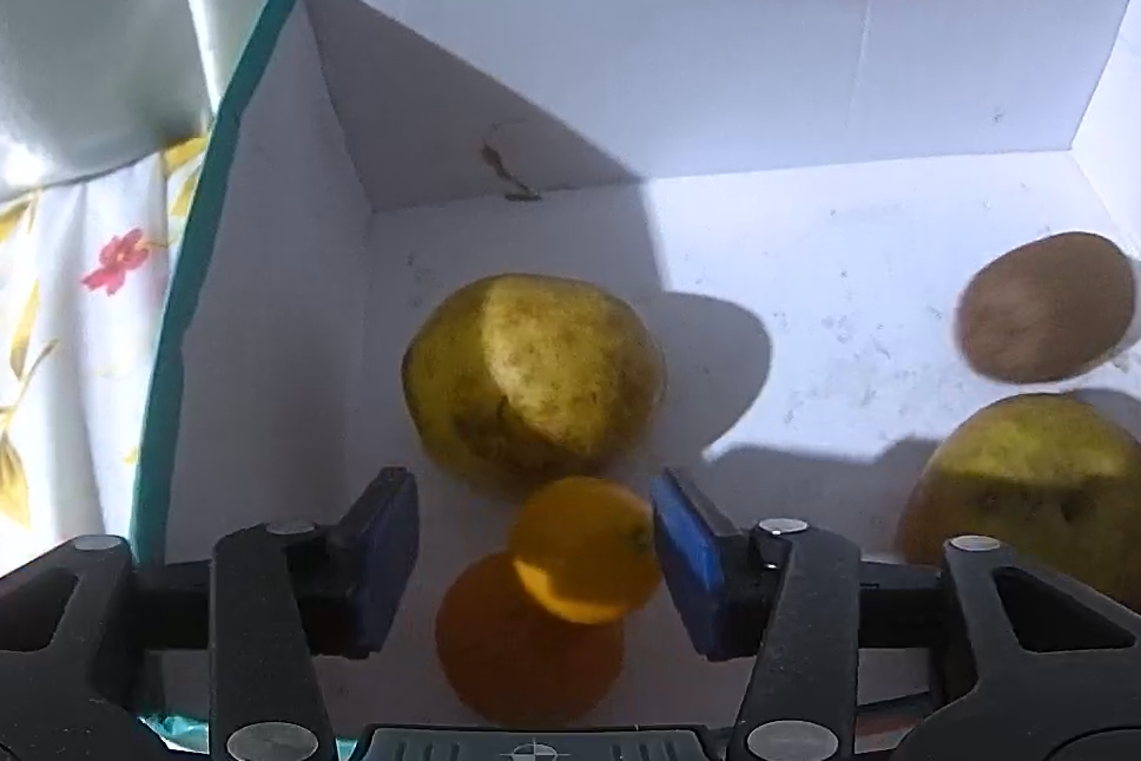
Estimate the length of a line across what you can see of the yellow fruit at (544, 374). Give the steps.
True span: about 6.2 cm
Opposite edges: (409, 410), (654, 345)
Apparent span = sqrt((654 - 409)^2 + (410 - 345)^2) = 253 px
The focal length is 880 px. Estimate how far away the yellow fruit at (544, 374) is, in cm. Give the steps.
Depth = focal length * true span / apparent span = 880 * 6.2 / 253 = 21.6 cm
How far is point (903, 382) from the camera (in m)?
0.243
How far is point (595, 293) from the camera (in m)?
0.216
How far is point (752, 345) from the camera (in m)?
0.256
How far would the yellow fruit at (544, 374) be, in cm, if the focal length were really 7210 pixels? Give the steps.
Depth = focal length * true span / apparent span = 7210 * 6.2 / 253 = 176.7 cm
